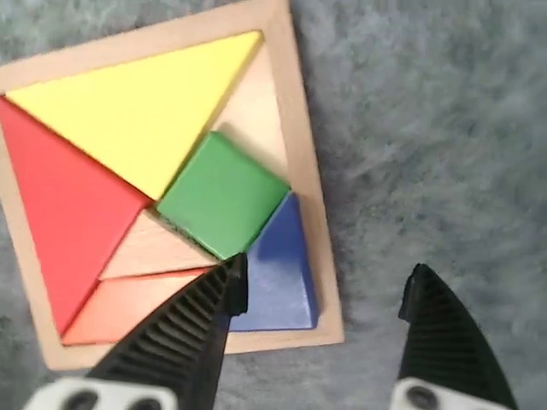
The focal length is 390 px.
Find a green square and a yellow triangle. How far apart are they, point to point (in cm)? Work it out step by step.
Green square: pixel (224, 195), depth ≈ 13.5 cm
Yellow triangle: pixel (137, 106), depth ≈ 13.5 cm
Difference across the image ≈ 4.3 cm
Depth difference = 13.5 − 13.5 = 0.0 cm
Straight-line distance = √(difference across the image² + depth difference²) = √(4.3² + 0.0²) = 4.3 cm
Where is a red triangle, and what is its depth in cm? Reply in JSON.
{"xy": [60, 214], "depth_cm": 14.5}
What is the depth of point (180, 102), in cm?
13.2
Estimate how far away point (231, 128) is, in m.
0.138
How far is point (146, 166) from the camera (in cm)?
13.7
